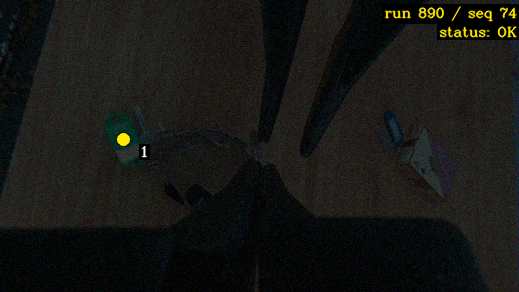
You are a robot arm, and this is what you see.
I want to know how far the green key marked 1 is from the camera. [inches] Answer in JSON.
{"result_in": 10.7}
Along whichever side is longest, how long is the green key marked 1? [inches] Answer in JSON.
{"result_in": 1.9}
